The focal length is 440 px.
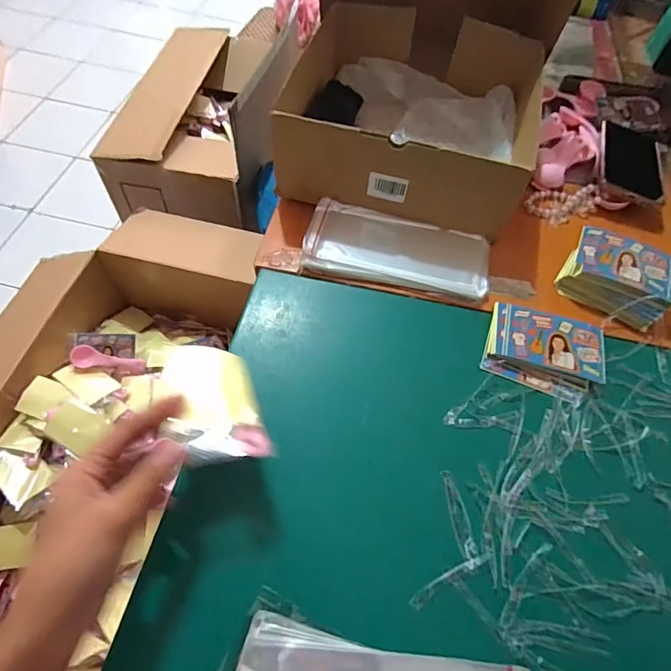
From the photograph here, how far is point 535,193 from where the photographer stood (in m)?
0.526

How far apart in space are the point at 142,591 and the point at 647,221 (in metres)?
0.640

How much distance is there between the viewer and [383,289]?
0.452 m

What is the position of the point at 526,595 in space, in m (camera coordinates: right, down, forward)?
(0.136, 0.185, 0.314)

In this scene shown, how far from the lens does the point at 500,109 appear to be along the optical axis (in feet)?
1.860

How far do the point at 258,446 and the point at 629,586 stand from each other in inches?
11.28

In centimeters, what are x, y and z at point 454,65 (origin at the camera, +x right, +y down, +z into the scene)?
(15.8, -35.7, 57.2)

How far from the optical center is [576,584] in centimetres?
31.8

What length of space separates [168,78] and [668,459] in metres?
1.188

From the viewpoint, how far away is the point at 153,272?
0.855 m

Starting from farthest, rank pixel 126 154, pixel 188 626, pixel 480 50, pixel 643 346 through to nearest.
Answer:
pixel 126 154 → pixel 480 50 → pixel 643 346 → pixel 188 626

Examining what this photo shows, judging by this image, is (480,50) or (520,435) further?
(480,50)

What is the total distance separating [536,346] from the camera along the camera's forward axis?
0.409 metres

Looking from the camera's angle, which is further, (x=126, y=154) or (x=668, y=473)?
(x=126, y=154)

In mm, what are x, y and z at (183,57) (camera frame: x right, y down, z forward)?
(-380, -696, 1089)

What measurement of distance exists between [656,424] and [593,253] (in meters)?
0.172

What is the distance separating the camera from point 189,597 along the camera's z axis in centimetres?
31.3

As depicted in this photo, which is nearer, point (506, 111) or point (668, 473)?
point (668, 473)

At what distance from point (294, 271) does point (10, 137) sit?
189.5 cm

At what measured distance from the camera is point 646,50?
28.34 inches

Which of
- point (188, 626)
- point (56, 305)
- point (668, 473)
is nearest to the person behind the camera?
point (188, 626)

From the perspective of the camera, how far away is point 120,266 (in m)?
0.833

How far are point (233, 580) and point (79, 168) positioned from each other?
1659mm
